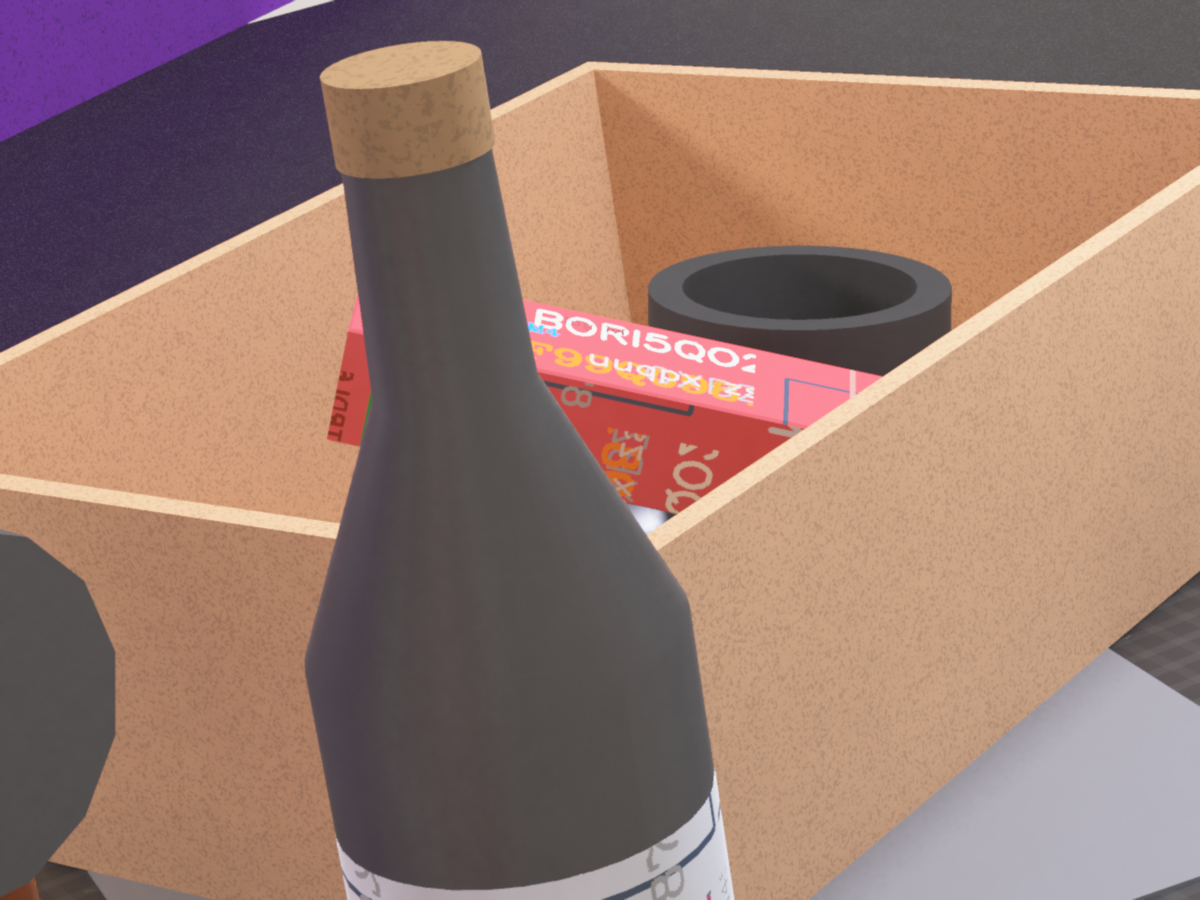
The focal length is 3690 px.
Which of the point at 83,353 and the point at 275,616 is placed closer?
the point at 275,616

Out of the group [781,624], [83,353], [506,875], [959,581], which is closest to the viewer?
[506,875]

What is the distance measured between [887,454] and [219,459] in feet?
0.978

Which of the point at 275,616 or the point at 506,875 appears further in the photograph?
the point at 275,616

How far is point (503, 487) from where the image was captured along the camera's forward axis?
0.686m

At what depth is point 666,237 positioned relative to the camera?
1370 mm

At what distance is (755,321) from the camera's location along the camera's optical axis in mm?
1155

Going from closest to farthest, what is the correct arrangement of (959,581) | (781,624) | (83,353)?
(781,624) < (959,581) < (83,353)

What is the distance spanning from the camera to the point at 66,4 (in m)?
5.653

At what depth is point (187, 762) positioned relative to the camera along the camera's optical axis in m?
1.026

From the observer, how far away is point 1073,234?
1262 mm

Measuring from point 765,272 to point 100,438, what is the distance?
22.8 cm

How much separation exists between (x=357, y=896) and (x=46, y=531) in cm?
32.9

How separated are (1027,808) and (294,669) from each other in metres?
0.207

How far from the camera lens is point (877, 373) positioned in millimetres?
1155

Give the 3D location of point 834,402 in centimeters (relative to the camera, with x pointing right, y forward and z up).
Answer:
(7.0, 110.3, 1.4)

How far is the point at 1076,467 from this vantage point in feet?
3.559

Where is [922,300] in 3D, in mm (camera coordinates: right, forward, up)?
(103, 1174, 48)

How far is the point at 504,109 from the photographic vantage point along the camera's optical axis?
1326mm

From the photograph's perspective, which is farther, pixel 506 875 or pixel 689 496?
pixel 689 496

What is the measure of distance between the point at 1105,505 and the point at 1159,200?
9.6 centimetres

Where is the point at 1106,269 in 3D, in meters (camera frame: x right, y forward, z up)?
(0.149, 1.087, 0.053)

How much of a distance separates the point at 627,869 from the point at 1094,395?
0.424 m
